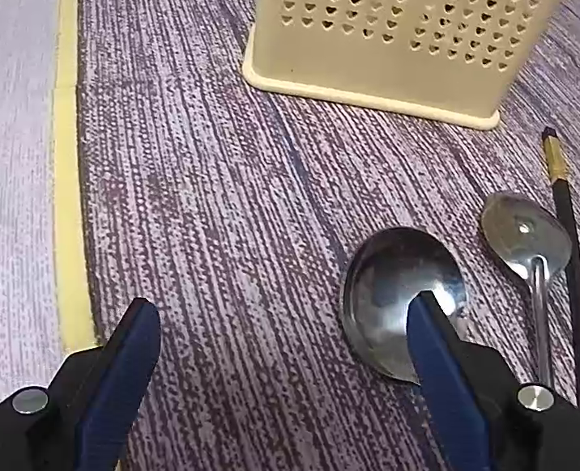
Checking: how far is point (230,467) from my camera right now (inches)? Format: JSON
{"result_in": 5.0}

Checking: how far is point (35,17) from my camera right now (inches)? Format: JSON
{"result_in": 9.2}

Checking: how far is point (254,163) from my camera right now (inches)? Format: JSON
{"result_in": 7.7}

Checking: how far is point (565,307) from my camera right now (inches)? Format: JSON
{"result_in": 6.9}

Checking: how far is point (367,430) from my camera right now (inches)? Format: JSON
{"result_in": 5.5}

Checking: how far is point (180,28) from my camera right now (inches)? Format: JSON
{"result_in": 9.7}

